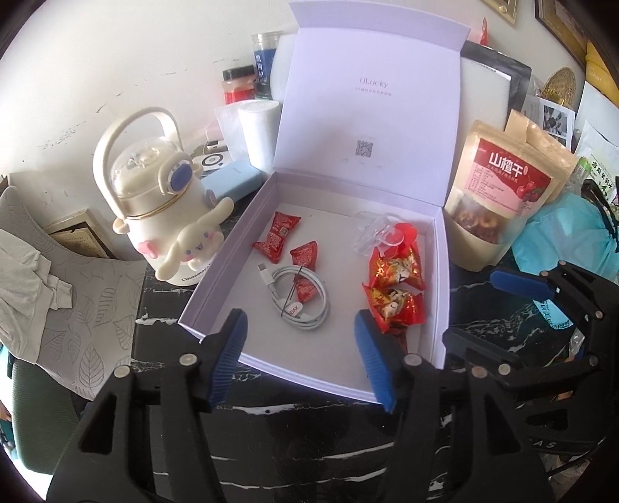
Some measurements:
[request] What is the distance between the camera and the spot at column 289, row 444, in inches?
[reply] 6.1 in
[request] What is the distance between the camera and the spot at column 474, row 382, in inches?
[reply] 2.1 in
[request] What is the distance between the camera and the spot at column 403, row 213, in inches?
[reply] 10.7 in
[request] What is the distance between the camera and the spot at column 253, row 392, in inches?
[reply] 7.3 in
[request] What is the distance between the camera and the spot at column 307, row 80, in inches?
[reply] 9.4 in
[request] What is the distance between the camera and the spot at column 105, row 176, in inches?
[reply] 4.8 in
